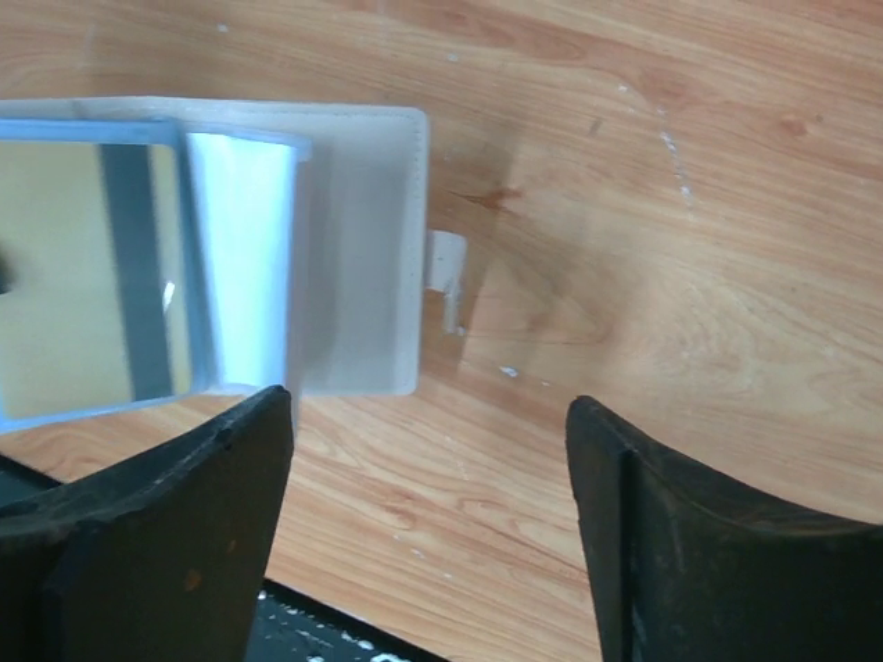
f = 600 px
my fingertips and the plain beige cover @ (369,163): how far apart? 78 millimetres.
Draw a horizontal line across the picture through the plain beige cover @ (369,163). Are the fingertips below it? Yes.
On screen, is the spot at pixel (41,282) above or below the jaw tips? Above.
